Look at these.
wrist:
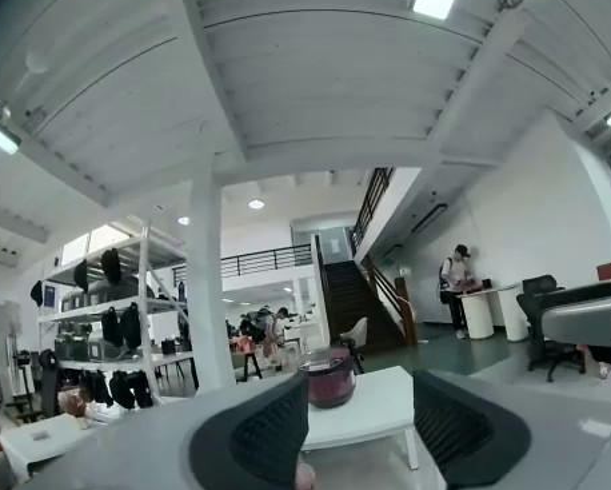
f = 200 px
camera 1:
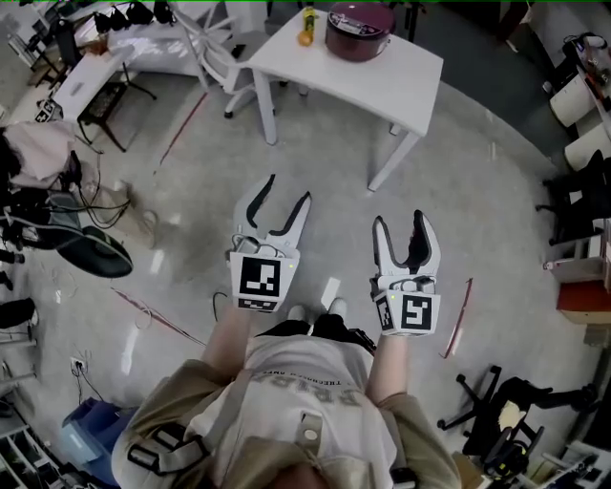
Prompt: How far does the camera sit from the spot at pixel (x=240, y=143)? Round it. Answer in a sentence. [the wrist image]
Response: It's about 183 cm away.

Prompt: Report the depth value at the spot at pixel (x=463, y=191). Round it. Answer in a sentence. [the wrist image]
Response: It's about 279 cm away.

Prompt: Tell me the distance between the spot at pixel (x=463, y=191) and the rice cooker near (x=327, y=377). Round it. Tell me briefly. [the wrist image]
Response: Approximately 367 cm.

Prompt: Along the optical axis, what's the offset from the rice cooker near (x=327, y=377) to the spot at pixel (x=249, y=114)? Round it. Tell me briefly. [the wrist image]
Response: About 98 cm further away.

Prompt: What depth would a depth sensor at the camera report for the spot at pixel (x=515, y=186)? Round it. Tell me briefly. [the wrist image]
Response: 170 cm.

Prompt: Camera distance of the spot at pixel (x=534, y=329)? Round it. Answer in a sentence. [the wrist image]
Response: Its depth is about 103 cm.

